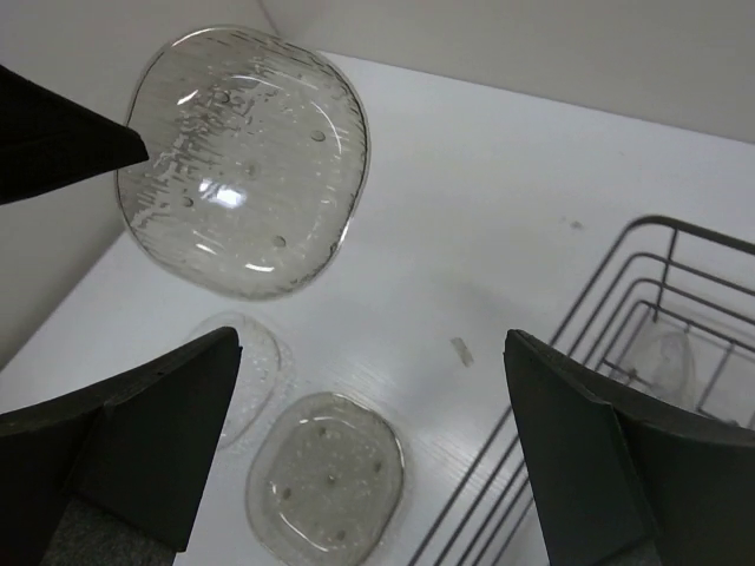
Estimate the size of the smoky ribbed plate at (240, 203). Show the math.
True span ≈ 13.7 cm
Edge pixels: (193, 280), (287, 44)
Apparent span = √((287 − 193)² + (280 − 44)²) = 254 px
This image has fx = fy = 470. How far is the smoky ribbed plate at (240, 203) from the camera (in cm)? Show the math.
Depth = focal length × true span / apparent span = 470 × 13.7 / 254 = 25.4 cm
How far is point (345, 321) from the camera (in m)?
0.489
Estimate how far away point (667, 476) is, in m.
0.062
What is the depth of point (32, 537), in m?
0.067
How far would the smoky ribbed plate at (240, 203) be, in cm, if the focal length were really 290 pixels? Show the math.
Depth = focal length × true span / apparent span = 290 × 13.7 / 254 = 15.6 cm
